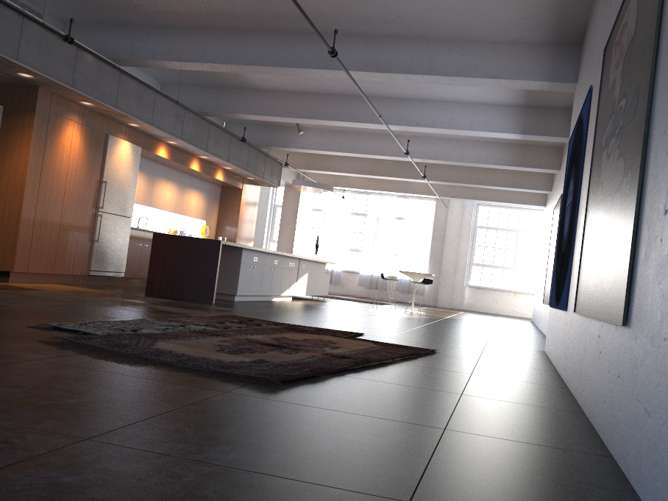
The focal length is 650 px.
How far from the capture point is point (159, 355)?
4103mm

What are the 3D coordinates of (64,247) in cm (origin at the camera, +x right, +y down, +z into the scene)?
(-403, -4, 1002)

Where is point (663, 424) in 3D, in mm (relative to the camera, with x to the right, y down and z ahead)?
(1061, 561, 2028)

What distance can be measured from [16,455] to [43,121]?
8306 mm

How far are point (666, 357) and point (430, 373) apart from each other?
286cm

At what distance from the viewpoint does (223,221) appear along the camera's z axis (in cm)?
1600

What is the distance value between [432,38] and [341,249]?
596 inches

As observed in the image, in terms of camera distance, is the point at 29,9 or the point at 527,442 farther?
the point at 29,9

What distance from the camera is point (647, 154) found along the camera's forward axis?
287 cm

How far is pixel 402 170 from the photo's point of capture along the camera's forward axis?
17.6m

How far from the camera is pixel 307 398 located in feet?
11.0

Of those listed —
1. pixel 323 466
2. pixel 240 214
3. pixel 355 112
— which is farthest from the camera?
pixel 240 214

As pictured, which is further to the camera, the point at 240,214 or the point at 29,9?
the point at 240,214

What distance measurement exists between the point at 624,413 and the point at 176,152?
11.3 meters

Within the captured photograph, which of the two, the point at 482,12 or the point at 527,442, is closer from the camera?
the point at 527,442

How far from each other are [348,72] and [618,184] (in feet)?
18.0

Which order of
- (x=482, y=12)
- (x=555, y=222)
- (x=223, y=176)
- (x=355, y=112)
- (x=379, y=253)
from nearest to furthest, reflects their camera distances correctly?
1. (x=482, y=12)
2. (x=355, y=112)
3. (x=555, y=222)
4. (x=223, y=176)
5. (x=379, y=253)

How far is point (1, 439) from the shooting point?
83.8 inches

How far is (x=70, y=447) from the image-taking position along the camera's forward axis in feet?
6.95

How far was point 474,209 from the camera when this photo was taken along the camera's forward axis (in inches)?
894

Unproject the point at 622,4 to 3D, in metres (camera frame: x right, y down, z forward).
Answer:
(1.93, -1.65, 4.29)

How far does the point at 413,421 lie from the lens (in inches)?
121

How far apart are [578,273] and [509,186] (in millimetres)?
12216
